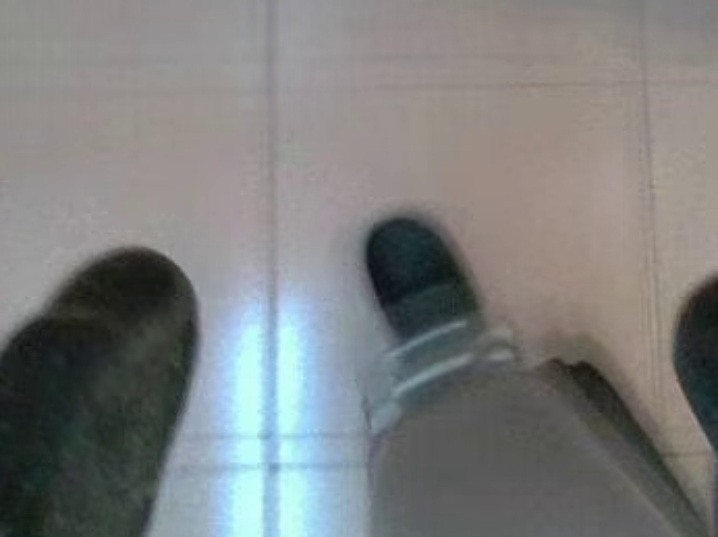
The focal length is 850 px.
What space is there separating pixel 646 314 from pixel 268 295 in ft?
0.961

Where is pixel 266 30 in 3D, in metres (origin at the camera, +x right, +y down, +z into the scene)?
(-0.072, -0.187, 0.644)

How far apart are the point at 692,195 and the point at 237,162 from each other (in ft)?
1.164

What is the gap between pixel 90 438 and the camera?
0.228ft

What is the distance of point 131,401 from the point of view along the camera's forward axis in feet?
0.265

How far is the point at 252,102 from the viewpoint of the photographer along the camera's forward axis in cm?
64.7

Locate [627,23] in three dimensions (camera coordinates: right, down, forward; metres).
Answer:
(0.207, -0.189, 0.629)

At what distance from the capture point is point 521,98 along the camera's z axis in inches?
25.08

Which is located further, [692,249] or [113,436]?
[692,249]

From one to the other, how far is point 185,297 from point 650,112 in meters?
0.601

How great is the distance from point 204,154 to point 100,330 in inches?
23.19

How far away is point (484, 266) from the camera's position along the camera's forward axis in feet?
2.130

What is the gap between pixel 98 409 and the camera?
2.80 inches

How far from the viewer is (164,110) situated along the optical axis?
651 millimetres

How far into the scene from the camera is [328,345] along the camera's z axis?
25.84 inches

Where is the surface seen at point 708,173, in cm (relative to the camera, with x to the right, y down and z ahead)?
(27.1, -7.4, 63.6)

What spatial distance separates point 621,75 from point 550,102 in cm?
5.8

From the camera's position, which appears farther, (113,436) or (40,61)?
(40,61)

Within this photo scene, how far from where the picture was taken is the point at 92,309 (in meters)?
0.083

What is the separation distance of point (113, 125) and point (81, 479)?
24.53 inches

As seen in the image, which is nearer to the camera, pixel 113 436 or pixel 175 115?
pixel 113 436
